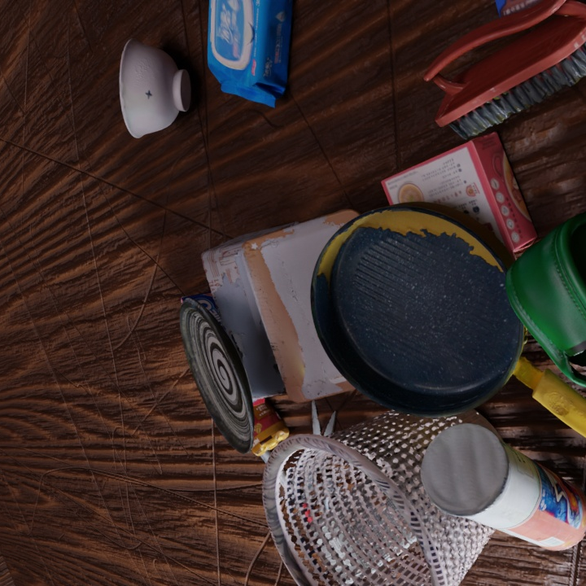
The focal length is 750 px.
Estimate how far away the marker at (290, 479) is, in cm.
106.2
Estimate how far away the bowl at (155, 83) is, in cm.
91.6
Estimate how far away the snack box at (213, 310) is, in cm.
96.5
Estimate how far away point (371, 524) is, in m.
0.832
